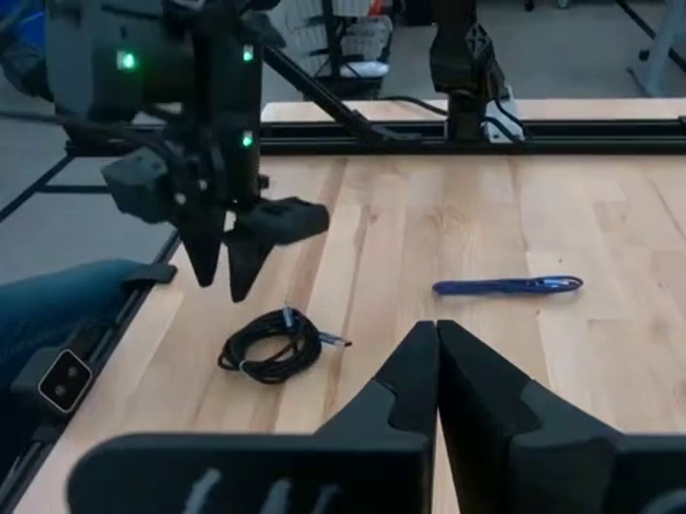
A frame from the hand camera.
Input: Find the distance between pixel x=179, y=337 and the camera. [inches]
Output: About 18.7 in.
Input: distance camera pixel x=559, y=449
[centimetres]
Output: About 4.3 cm.
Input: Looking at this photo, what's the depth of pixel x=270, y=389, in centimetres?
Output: About 41.8 cm.
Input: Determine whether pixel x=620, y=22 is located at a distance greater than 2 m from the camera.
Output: Yep.
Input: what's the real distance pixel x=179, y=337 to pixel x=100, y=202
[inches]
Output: About 80.9 in.
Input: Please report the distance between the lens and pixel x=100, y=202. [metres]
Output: About 2.260 m.
